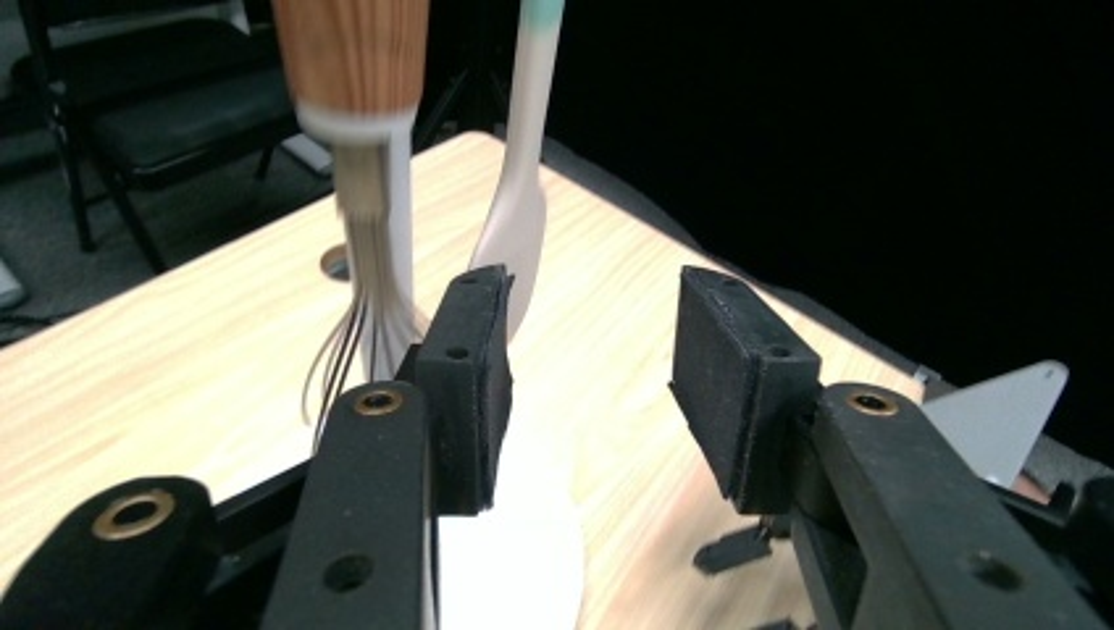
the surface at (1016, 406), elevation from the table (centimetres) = 19.5
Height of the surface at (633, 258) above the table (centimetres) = 0.0
